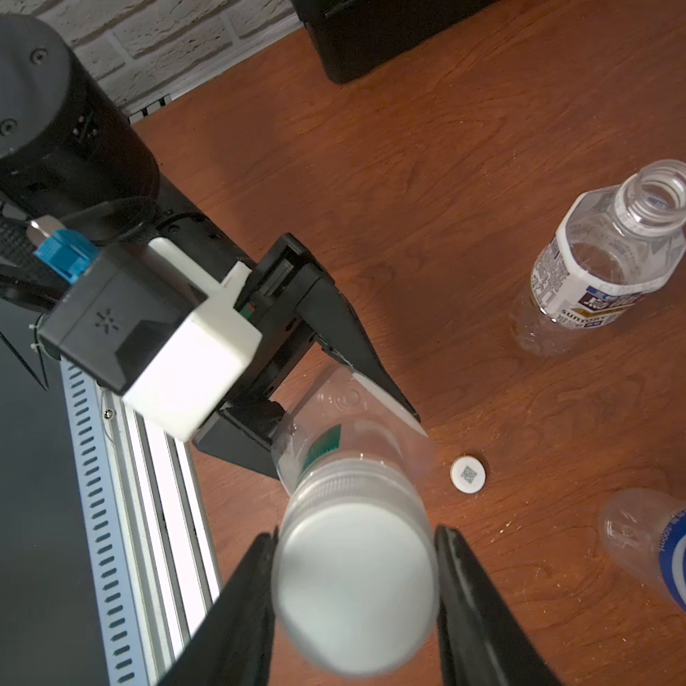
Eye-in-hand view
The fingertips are 28.2 centimetres off the table.
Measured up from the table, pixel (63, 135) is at 28.7 centimetres.
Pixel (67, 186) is 27.4 centimetres above the table.
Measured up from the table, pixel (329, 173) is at 0.0 centimetres.
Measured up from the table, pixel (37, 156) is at 28.8 centimetres.
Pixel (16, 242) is 26.9 centimetres above the table.
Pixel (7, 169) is 29.0 centimetres above the table.
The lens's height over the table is 38.5 centimetres.
